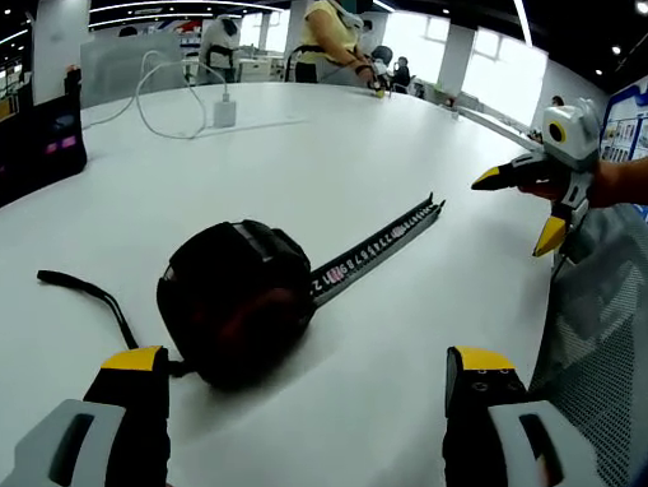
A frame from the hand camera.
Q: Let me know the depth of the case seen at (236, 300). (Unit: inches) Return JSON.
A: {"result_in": 4.2}
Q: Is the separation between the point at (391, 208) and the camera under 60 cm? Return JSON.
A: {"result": true}
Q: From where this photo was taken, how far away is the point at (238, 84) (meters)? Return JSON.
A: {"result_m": 0.955}
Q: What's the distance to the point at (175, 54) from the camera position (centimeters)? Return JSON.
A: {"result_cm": 82.7}
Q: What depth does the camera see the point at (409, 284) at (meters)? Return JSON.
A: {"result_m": 0.241}
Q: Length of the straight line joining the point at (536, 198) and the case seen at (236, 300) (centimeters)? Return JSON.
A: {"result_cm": 77.5}
